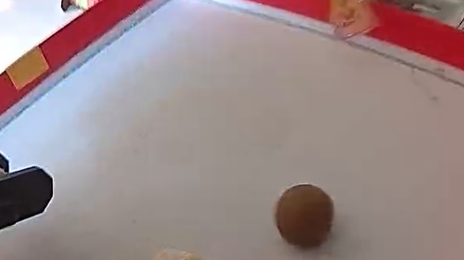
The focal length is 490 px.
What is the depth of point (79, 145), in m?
0.24
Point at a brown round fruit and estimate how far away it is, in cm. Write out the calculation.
Pixel: (307, 211)
Opposite edges: (304, 184), (304, 247)
Apparent size = 247 - 184 = 63 px
True size ≈ 2.2 cm
Depth = focal length * true size / apparent size = 490 * 2.2 / 63 = 17.1 cm
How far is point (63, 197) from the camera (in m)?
0.22
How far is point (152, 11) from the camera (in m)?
0.31
